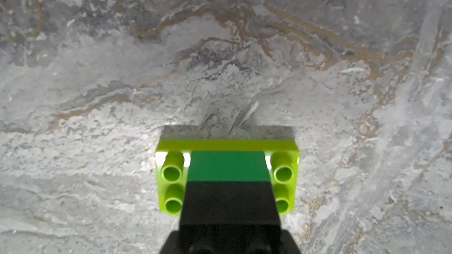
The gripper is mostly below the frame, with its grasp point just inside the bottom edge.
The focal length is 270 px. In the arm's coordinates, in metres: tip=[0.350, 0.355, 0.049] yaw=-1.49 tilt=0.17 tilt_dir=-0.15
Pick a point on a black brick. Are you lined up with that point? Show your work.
Black brick: pixel (230, 204)
Going straight down, the gripper lands at: (233, 247)
Gap right in the image ~ -0.002 m
Gap up in the image ~ 0.015 m
Image right, in the arm's axes = (cos(yaw), sin(yaw)) = (cos(-1.49), sin(-1.49)) = (0.081, -0.997)
Image up, in the arm's axes = (-sin(yaw), cos(yaw)) = (0.997, 0.081)
Move = gap right * image right + gap up * image up = -0.002 * (0.081, -0.997) + 0.015 * (0.997, 0.081) = (0.015, 0.003) m
Goal = tip + move = (0.350, 0.355) + (0.015, 0.003) = (0.365, 0.358) m
Length of the move = sqrt(0.015**2 + 0.003**2) = 0.015 m
Lined up (within 0.02 m)? 0.015 < 0.02, so yes
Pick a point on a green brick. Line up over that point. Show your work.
Green brick: pixel (228, 166)
Going straight down, the gripper lands at: (233, 247)
Gap right in the image ~ -0.002 m
Gap up in the image ~ 0.017 m
Image right, in the arm's axes = (cos(yaw), sin(yaw)) = (cos(-1.49), sin(-1.49)) = (0.081, -0.997)
Image up, in the arm's axes = (-sin(yaw), cos(yaw)) = (0.997, 0.081)
Move = gap right * image right + gap up * image up = -0.002 * (0.081, -0.997) + 0.017 * (0.997, 0.081) = (0.017, 0.003) m
Goal = tip + move = (0.350, 0.355) + (0.017, 0.003) = (0.367, 0.358) m
Length of the move = sqrt(0.017**2 + 0.003**2) = 0.017 m
Lined up to begin with (within 0.02 m)? 0.017 < 0.02, so yes
